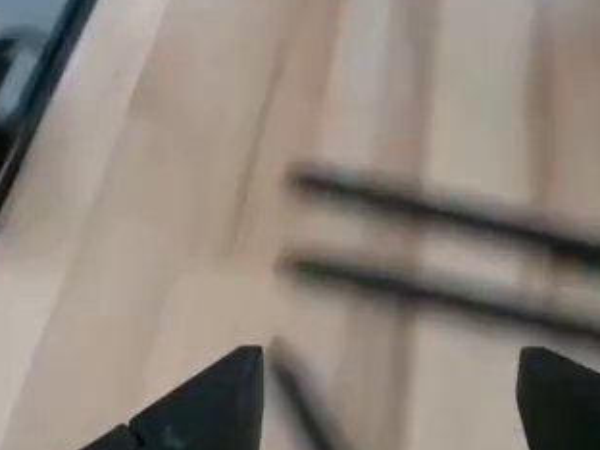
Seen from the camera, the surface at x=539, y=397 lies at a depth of 92 mm.
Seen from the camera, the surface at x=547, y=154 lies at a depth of 233 mm.
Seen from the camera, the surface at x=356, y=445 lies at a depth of 191 mm.
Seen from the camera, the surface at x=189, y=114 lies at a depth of 289 mm.
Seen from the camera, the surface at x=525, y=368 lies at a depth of 99 mm.
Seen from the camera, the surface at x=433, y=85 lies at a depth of 265 mm.
